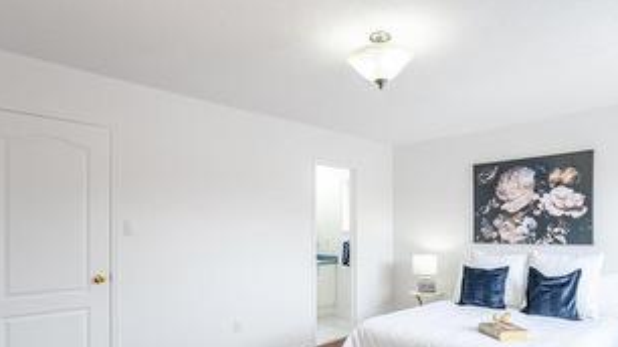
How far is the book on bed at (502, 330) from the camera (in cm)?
289.9
